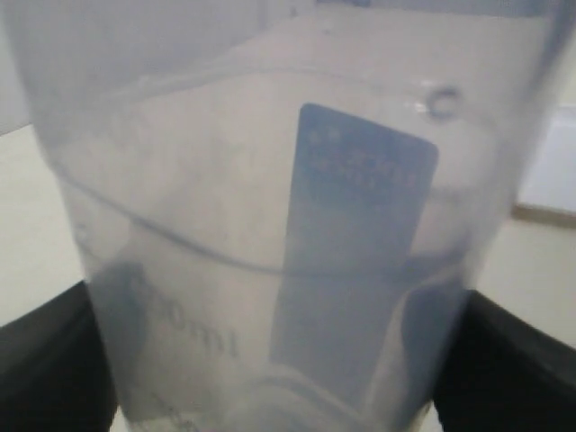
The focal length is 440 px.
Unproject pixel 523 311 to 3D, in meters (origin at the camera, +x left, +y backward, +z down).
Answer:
(-0.107, -0.201, 0.052)

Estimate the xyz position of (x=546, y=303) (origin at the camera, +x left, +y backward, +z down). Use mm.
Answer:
(-119, -205, 49)

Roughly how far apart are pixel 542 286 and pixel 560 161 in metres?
0.138

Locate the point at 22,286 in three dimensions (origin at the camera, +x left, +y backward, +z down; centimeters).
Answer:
(13.2, -22.5, 4.6)

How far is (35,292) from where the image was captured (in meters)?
0.221

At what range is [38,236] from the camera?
10.22 inches

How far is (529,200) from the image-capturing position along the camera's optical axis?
0.273 metres

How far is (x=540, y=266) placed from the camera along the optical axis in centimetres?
22.6

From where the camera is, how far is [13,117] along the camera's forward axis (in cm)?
39.8

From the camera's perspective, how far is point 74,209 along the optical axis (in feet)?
0.861

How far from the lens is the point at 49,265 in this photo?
0.238 metres

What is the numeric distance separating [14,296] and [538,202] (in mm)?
294

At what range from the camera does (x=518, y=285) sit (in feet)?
0.704

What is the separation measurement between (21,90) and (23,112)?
0.022 metres

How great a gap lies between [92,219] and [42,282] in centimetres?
4.0

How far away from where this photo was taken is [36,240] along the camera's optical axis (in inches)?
10.09

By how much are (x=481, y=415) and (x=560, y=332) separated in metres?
0.137
